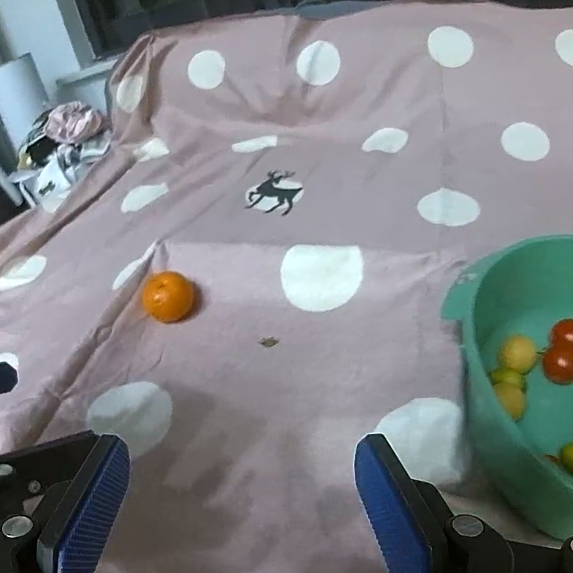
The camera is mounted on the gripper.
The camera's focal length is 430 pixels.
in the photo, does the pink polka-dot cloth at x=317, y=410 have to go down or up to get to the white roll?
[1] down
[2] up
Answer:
[2] up
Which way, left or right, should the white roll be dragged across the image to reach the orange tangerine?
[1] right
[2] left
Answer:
[1] right
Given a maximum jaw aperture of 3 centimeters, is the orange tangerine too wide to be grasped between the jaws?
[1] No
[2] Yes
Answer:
[2] Yes
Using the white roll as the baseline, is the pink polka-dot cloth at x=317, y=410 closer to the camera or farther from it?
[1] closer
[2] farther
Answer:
[1] closer
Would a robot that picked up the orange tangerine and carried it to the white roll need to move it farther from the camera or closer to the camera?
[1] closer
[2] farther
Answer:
[2] farther
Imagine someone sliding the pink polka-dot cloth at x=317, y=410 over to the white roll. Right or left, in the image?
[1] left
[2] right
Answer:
[1] left
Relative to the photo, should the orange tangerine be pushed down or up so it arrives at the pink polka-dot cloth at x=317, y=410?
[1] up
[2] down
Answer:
[2] down
